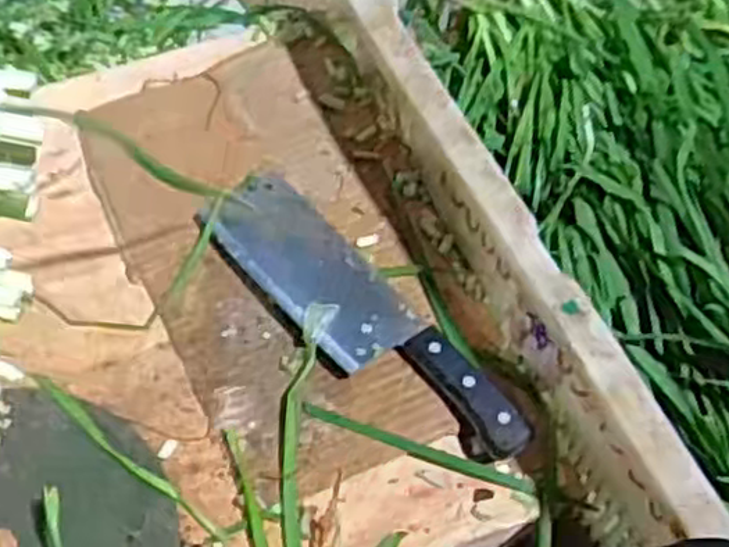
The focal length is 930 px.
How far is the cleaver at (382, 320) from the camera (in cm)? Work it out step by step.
Edges: (232, 191), (508, 460)
Real size ~ 25.5 cm
Apparent size = sqrt((508 - 232)**2 + (460 - 191)**2) = 385 px
Depth = focal length * real size / apparent size = 930 * 25.5 / 385 = 61.6 cm
